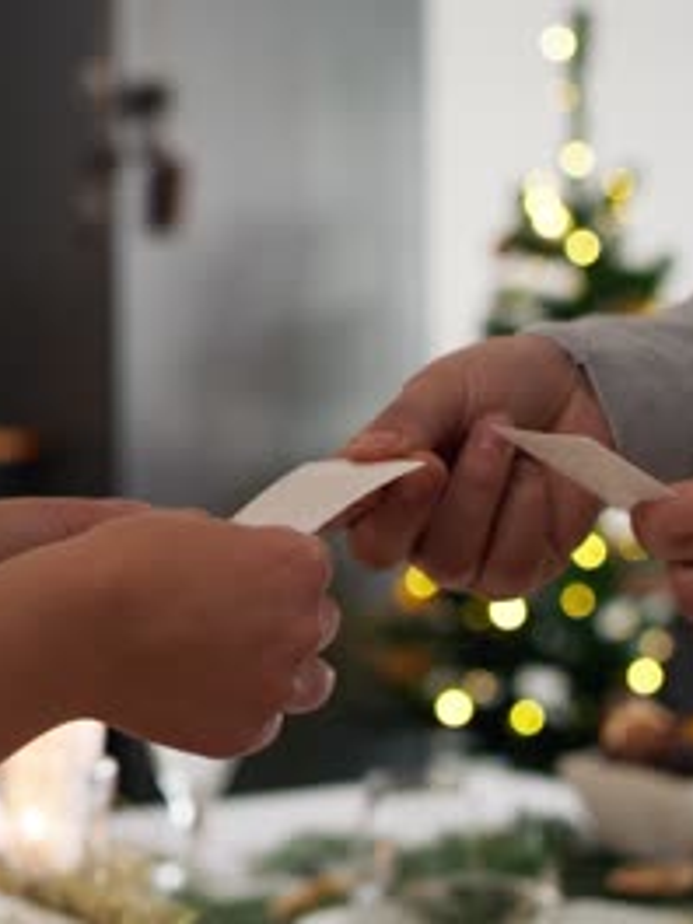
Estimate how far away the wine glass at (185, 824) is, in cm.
151.6
